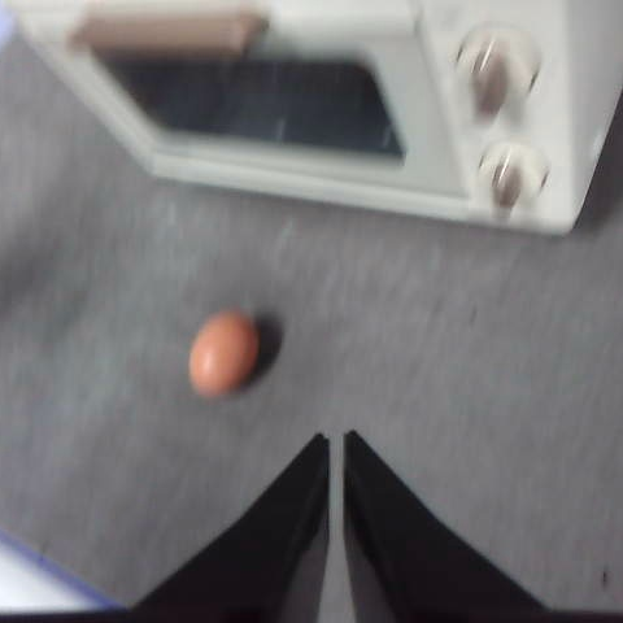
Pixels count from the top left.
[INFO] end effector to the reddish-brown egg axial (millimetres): 245
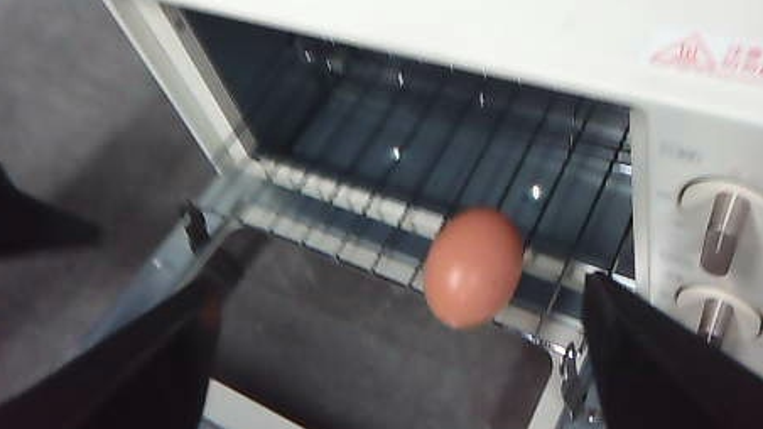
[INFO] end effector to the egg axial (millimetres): 207
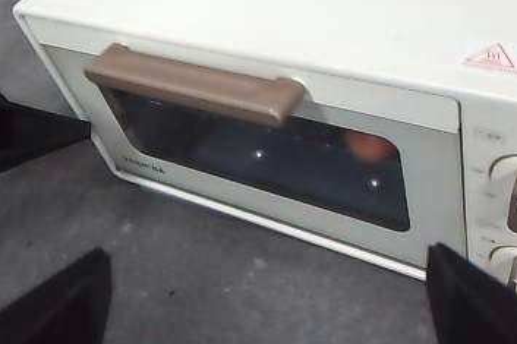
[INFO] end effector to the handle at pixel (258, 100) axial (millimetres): 209
